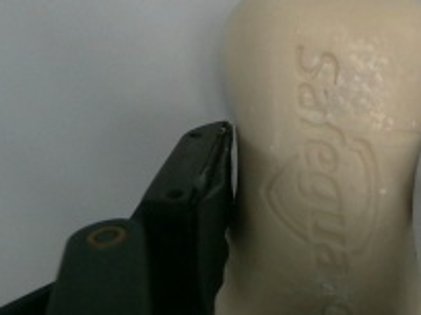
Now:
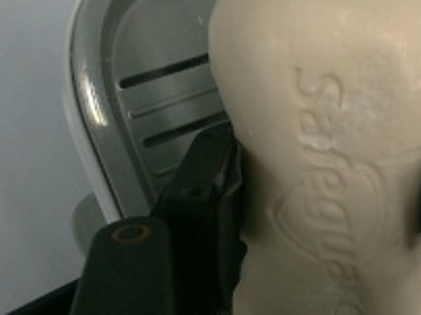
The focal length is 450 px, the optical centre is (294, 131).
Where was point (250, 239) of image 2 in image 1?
moved
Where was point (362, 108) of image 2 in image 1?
moved
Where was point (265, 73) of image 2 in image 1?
moved
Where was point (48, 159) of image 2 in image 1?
out of view
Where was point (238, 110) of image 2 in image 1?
moved
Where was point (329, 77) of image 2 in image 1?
moved
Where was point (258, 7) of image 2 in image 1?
moved
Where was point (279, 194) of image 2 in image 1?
moved
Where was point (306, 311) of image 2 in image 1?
moved
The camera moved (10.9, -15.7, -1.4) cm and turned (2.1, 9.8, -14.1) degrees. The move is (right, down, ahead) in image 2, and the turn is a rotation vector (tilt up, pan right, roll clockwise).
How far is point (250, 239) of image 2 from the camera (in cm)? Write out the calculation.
Same point in image 1: it moved, so can't triangulate
Estimated depth ≈ 8.8 cm
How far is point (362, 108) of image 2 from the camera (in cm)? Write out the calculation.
Same point in image 1: it moved, so can't triangulate
Estimated depth ≈ 7.5 cm
